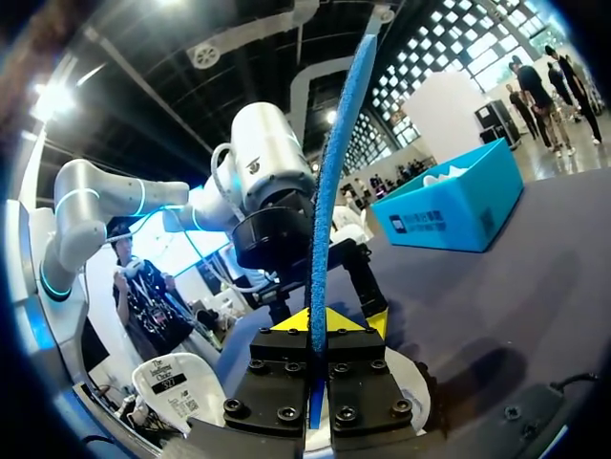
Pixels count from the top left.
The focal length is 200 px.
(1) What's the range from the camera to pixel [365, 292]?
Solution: 0.18 m
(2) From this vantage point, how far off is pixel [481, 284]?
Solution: 0.21 m
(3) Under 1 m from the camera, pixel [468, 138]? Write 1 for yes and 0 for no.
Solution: 0
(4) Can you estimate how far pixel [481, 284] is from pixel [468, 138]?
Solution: 5.63 m
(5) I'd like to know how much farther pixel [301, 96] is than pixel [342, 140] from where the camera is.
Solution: 4.93 m
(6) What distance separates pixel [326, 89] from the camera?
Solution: 5.34 m
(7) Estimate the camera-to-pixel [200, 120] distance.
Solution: 4.10 m
